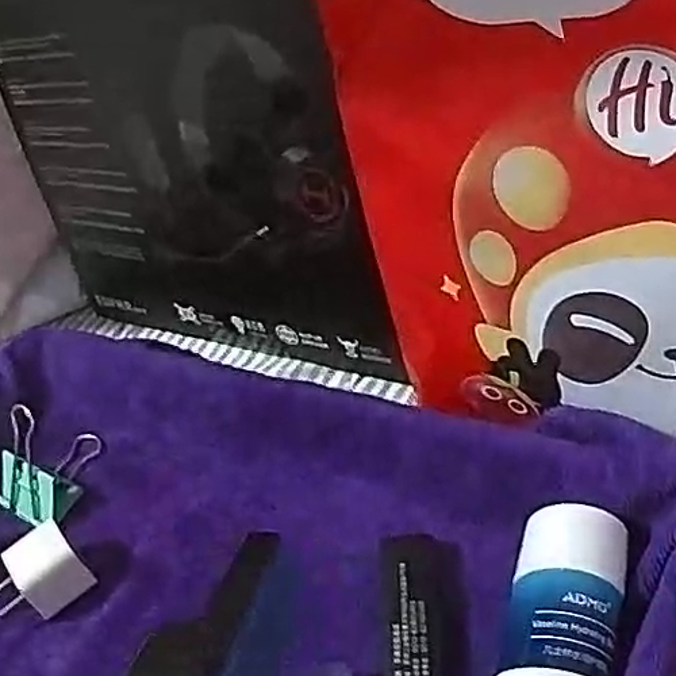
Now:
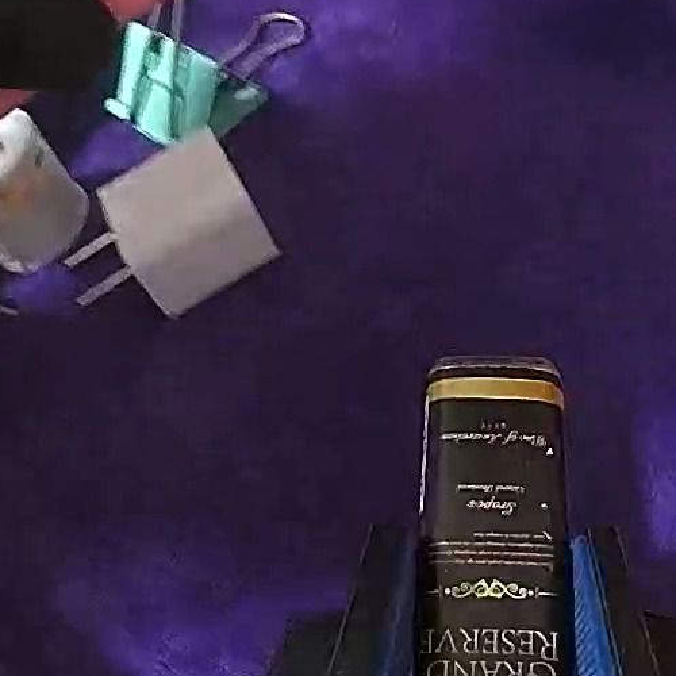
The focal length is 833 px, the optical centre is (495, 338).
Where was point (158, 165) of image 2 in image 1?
[31, 536]
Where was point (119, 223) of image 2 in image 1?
[13, 569]
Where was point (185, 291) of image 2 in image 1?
[53, 603]
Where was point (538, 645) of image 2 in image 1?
out of view
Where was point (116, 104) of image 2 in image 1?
[2, 499]
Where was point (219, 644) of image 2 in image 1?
out of view
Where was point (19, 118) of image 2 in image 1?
out of view
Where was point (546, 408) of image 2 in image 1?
hidden
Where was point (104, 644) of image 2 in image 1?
out of view
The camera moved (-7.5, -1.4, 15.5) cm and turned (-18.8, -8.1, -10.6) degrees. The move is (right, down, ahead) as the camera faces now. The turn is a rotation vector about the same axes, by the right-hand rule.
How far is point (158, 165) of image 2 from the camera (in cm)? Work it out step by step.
Same point in image 1: (31, 536)
Lens distortion: too large to triangulate
Depth by eye ~ 16.2 cm
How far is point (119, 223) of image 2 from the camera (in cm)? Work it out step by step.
Same point in image 1: (13, 569)
Lens distortion: too large to triangulate
Depth by eye ~ 15.6 cm
